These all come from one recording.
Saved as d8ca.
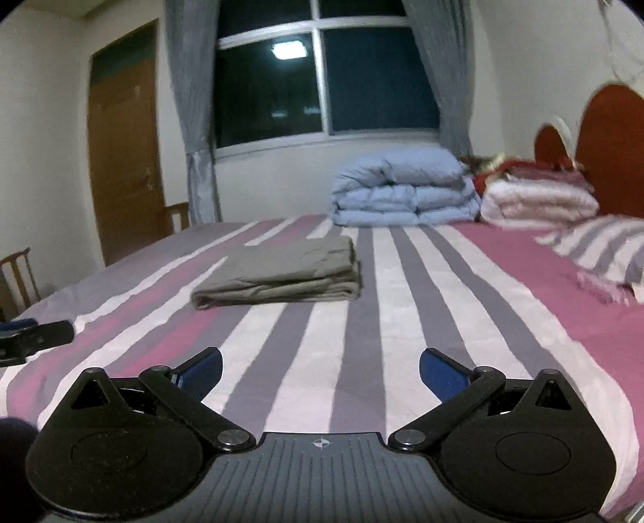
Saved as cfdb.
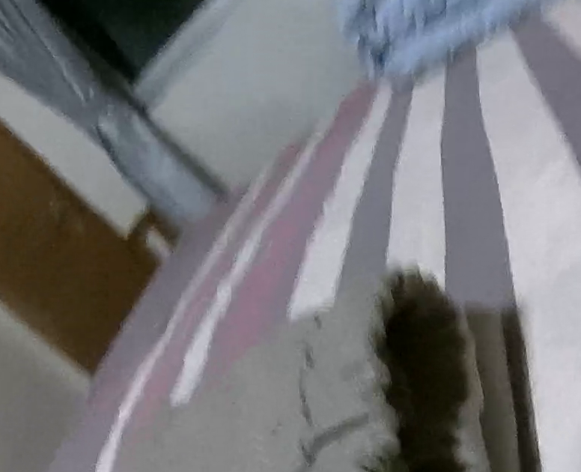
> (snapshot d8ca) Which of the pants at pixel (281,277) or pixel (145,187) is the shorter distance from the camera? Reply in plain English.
The pants at pixel (281,277) is nearer the lens.
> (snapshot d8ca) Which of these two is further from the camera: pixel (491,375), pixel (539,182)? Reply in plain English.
It's pixel (539,182).
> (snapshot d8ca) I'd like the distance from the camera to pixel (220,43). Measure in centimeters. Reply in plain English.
Close to 155.6 cm.
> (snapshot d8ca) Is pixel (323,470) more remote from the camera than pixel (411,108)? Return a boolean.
False
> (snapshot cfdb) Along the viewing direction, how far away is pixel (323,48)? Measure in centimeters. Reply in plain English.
I'd estimate 161.9 cm.
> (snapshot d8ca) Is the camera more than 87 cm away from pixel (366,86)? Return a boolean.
True
